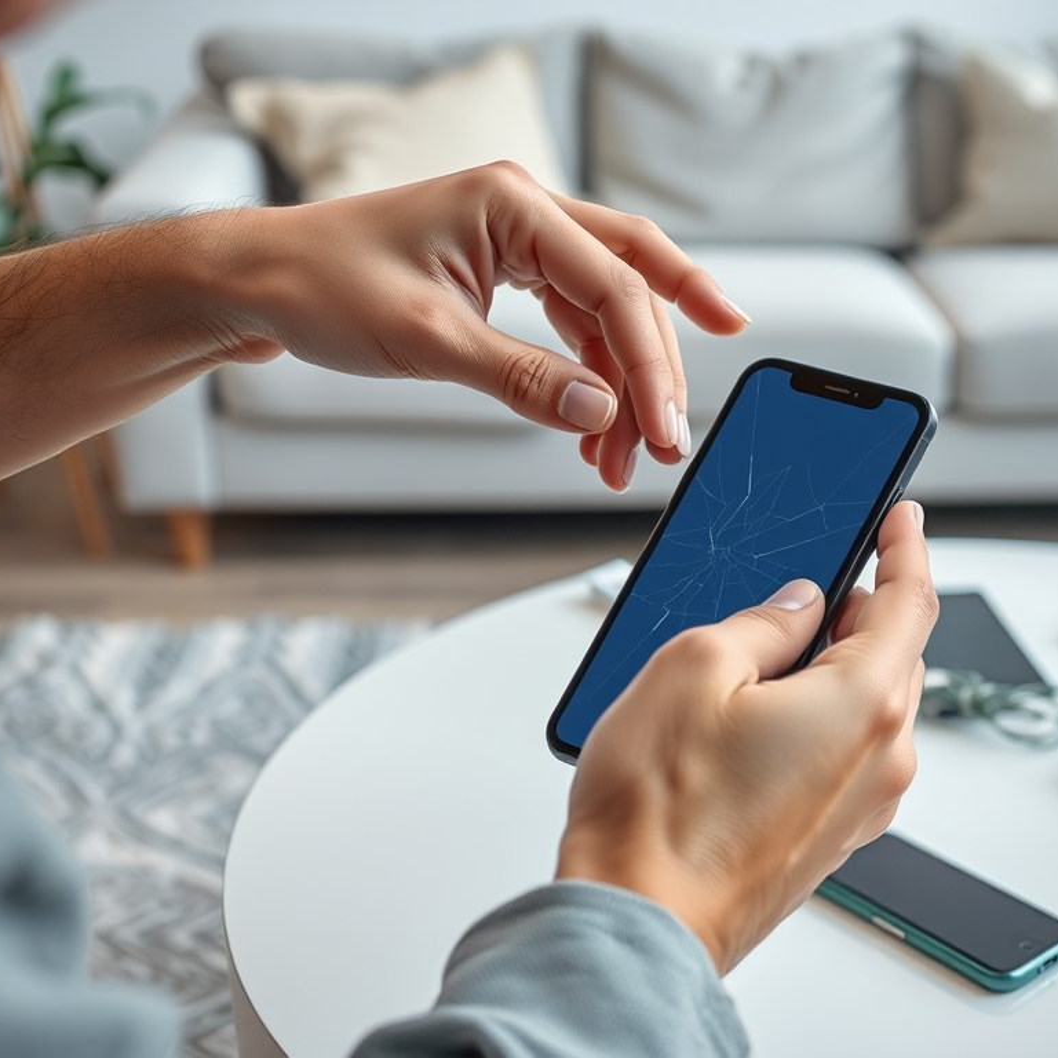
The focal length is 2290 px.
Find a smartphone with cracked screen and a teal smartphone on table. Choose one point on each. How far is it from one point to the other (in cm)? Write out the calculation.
Smartphone with cracked screen: pixel (755, 521), depth ≈ 85.7 cm
Teal smartphone on table: pixel (951, 914), depth ≈ 85.2 cm
Gap across the image ≈ 16.3 cm
Depth gap = 85.7 − 85.2 = 0.5 cm
Distance = √(gap across the image² + depth gap²) = √(16.3² + 0.5²) = 16.3 cm
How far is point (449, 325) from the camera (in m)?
0.81
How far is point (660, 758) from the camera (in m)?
0.66
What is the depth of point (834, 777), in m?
0.67
